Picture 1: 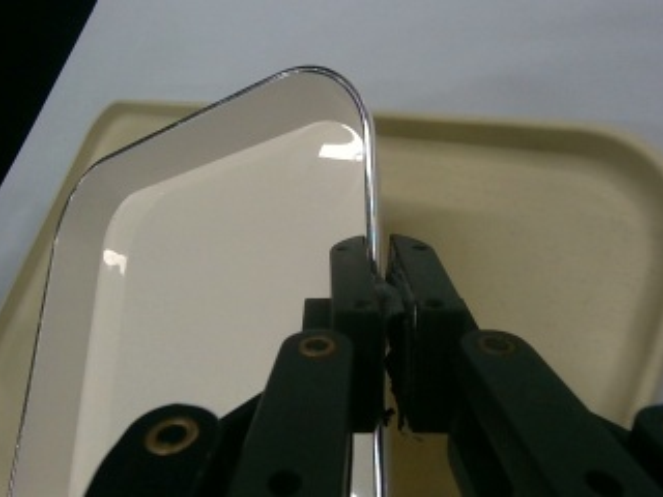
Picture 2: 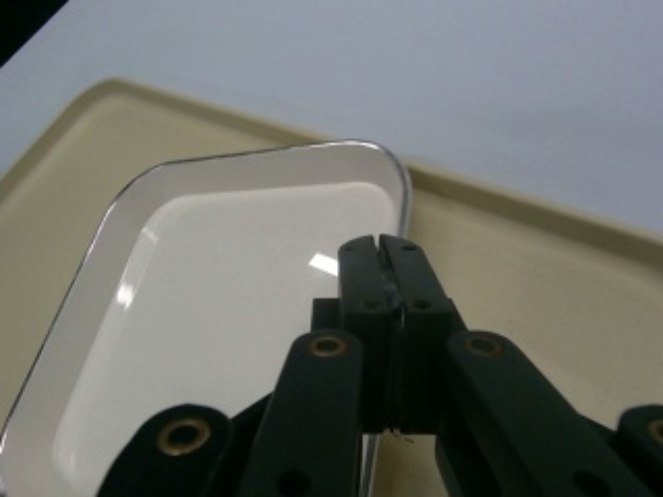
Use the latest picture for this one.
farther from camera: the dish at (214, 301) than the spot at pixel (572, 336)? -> Yes
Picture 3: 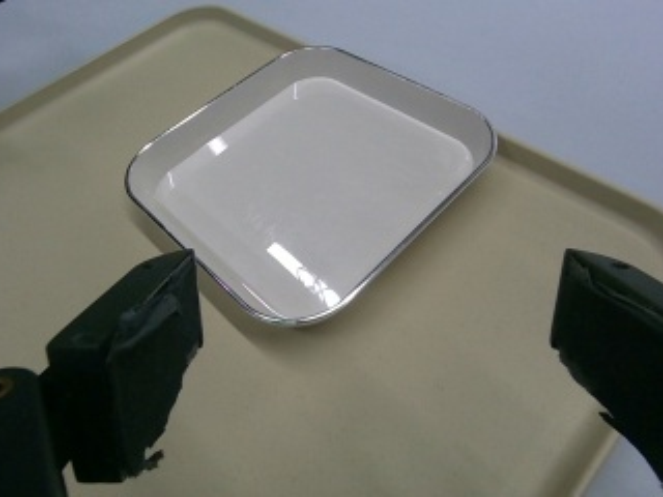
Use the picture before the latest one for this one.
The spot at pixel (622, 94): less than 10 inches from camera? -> Yes
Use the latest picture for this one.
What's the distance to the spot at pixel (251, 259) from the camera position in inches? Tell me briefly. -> About 8.5 inches from the camera.
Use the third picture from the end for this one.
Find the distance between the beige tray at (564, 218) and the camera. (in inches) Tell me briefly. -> Depth: 4.9 inches.
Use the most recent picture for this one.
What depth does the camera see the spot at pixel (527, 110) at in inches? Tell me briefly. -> Estimated at 9.8 inches.
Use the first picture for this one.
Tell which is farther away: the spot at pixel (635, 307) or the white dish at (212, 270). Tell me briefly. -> That would be the white dish at (212, 270).
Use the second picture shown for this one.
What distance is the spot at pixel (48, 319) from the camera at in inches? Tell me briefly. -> The spot at pixel (48, 319) sits about 9.0 inches away.
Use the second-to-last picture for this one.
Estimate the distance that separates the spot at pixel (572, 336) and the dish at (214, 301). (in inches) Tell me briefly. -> Roughly 5.3 inches in a straight line.
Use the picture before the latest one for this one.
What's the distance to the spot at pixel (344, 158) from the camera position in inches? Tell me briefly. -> About 7.2 inches.
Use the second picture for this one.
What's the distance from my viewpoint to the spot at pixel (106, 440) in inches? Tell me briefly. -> Estimated at 7.0 inches.
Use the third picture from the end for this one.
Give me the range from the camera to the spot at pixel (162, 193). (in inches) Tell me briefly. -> Roughly 8.3 inches.
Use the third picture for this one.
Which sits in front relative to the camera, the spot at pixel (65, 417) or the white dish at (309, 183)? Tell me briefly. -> Pretty sure it's the spot at pixel (65, 417).
